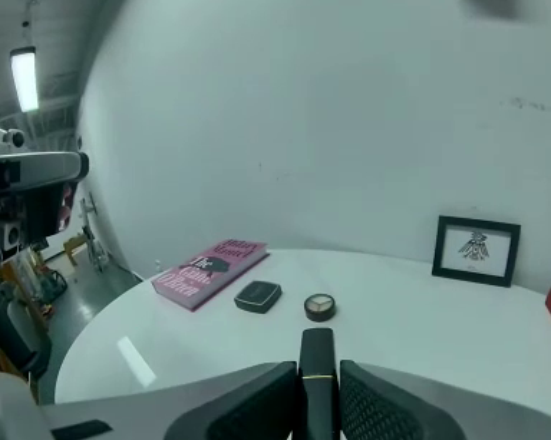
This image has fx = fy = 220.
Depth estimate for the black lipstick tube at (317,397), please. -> 8.2 cm.
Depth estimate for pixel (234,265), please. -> 46.7 cm.
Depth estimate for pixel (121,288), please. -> 230.2 cm.
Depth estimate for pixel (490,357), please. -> 14.9 cm.
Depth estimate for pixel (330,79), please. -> 41.3 cm.
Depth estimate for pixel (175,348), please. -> 29.4 cm.
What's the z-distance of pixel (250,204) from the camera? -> 67.3 cm.
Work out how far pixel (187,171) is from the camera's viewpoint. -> 86.4 cm.
